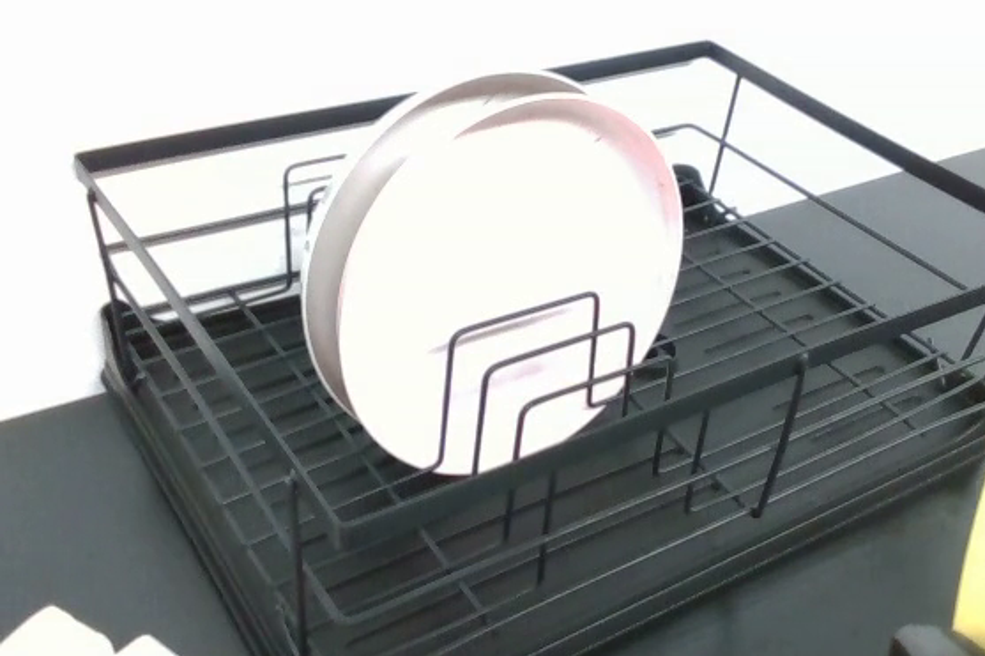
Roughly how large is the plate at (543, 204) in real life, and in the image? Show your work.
Physical span ≈ 18.8 cm
Opposite edges: (393, 453), (619, 113)
Apparent span = √((619 - 393)² + (453 - 113)²) = 408 px
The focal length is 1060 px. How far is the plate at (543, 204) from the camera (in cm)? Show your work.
Depth = focal length × physical span / apparent span = 1060 × 18.8 / 408 = 48.8 cm
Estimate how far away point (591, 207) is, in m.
0.52
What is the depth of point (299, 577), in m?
0.40
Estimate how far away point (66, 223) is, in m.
0.56
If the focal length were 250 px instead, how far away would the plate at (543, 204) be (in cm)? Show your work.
Depth = focal length × physical span / apparent span = 250 × 18.8 / 408 = 11.5 cm
